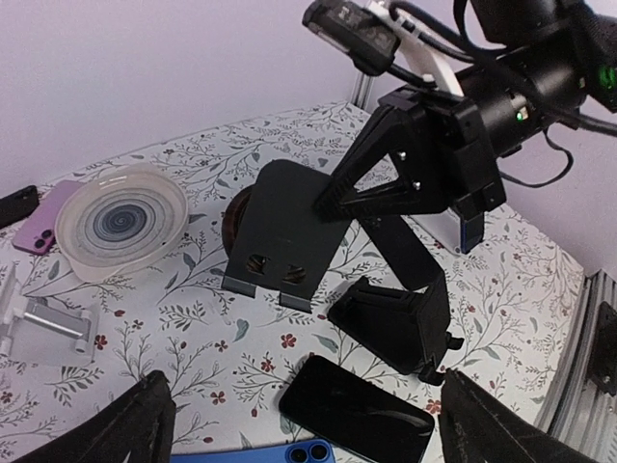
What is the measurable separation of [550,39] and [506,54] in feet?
0.105

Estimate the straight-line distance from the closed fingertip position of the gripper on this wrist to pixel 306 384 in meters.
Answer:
0.213

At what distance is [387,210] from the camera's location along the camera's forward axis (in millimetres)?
201

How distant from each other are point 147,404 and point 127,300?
28.8 centimetres

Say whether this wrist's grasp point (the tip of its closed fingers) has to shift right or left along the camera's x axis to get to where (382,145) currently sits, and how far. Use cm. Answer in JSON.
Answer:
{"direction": "right", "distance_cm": 4.3}

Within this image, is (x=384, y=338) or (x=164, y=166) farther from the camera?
(x=164, y=166)

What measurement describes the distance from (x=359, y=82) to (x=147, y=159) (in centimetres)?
57.3

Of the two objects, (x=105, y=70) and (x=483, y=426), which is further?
(x=105, y=70)

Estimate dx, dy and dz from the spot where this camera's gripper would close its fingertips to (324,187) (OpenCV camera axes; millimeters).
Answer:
(12, -76, 111)

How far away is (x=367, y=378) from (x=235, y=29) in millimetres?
574

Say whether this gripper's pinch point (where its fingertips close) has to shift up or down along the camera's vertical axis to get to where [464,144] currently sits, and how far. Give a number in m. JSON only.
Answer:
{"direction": "up", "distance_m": 0.092}

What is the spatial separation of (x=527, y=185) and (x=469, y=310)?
368 mm

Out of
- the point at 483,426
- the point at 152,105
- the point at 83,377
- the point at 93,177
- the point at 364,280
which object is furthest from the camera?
the point at 152,105

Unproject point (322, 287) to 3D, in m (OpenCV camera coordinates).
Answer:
(0.020, 0.071, 0.380)

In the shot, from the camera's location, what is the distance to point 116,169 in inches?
18.72

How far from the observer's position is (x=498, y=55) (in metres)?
0.161

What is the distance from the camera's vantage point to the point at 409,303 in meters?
0.295

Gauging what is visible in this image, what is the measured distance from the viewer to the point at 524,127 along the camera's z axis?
16.2cm

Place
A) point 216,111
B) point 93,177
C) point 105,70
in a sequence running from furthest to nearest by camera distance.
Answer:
point 216,111
point 93,177
point 105,70

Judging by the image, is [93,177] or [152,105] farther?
[152,105]

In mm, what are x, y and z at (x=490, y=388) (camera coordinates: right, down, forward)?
(212, 185, 306)

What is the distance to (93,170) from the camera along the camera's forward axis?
466 mm

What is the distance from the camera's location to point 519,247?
501 millimetres

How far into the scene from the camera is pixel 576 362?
0.336m

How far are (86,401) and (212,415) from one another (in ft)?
0.408

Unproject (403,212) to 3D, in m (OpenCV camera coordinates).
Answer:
(0.061, -0.009, 0.197)

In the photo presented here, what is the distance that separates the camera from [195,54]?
1.601 ft
